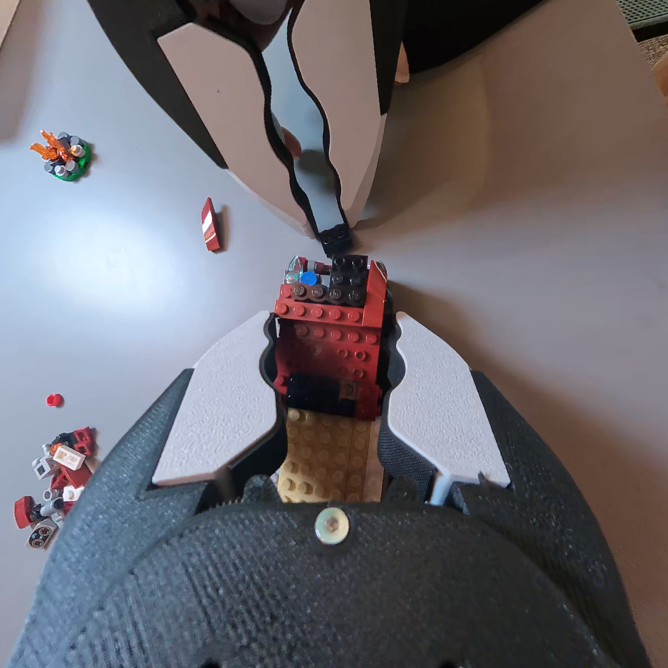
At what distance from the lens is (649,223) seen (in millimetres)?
136

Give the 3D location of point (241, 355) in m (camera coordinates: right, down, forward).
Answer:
(-0.032, 0.007, 0.097)

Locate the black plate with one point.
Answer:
[336,238]

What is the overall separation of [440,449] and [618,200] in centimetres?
16.6

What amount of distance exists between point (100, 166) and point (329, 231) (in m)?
0.176

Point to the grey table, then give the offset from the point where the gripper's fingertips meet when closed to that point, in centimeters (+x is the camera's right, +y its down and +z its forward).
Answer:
[524, 271], offset (9.8, -2.3, 0.0)

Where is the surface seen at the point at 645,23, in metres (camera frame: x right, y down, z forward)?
(0.243, -0.242, 0.218)

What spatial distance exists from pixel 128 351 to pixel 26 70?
0.803 feet

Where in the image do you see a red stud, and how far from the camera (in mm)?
(55, 400), 178 mm

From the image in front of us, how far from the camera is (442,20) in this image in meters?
0.148

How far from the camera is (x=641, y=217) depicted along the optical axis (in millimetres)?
137

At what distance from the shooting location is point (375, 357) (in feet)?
0.413

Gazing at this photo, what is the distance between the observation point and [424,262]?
15.3cm

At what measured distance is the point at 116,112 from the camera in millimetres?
198

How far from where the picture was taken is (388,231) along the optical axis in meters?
0.158

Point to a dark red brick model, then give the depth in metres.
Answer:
(325, 347), 0.128 metres

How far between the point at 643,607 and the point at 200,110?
272 millimetres

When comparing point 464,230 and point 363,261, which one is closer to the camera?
point 363,261

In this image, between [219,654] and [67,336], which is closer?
[219,654]

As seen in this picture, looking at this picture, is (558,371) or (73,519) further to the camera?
(558,371)

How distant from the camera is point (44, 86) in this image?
212mm
